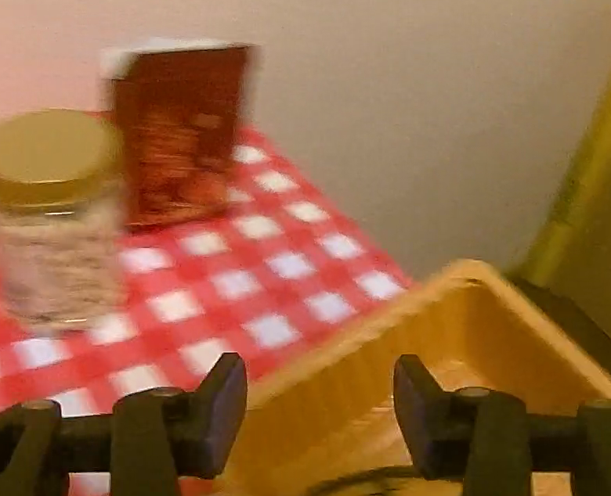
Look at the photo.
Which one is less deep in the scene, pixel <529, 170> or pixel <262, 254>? Should be pixel <262, 254>.
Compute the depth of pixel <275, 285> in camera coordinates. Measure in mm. Somewhere near 479 millimetres.
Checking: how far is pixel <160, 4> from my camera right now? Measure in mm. The camera is 605 millimetres from pixel <160, 4>.
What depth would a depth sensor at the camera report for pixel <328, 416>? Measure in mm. Estimated at 353 millimetres.
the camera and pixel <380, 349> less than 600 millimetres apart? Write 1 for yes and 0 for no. 1
